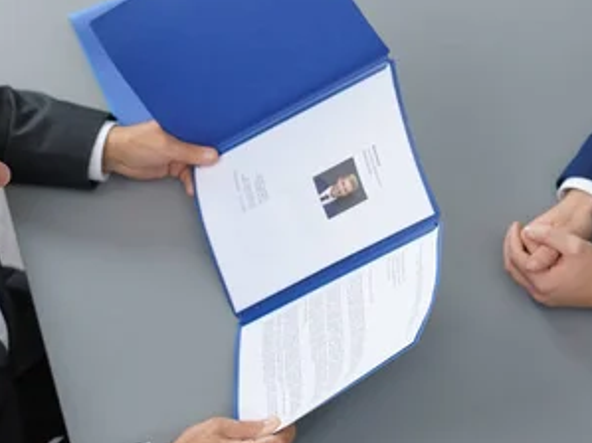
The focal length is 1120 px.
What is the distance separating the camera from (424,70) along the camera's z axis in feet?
5.20

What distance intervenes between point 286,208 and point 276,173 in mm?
56

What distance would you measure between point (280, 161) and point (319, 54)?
15 cm

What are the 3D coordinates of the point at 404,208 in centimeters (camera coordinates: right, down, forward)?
(14, -2, 141)

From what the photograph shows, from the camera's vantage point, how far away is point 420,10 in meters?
1.64

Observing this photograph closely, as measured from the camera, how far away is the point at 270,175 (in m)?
1.49

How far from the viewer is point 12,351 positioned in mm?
1704

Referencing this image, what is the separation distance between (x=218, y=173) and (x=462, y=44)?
40 centimetres

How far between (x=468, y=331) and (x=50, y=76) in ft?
2.35

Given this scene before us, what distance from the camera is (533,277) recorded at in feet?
4.51

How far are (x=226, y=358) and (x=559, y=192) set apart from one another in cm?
49

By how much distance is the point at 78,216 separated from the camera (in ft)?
5.00

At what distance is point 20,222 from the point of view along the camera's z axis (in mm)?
1527

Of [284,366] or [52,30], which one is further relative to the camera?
[52,30]

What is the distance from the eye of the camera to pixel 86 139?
59.8 inches

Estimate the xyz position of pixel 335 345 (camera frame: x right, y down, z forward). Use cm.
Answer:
(5, 15, 132)

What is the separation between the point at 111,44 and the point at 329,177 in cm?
32

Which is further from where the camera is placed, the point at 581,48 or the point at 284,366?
the point at 581,48

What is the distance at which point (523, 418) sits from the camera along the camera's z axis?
1.32 meters

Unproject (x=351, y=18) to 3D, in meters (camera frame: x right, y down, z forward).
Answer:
(0.07, -0.26, 1.43)
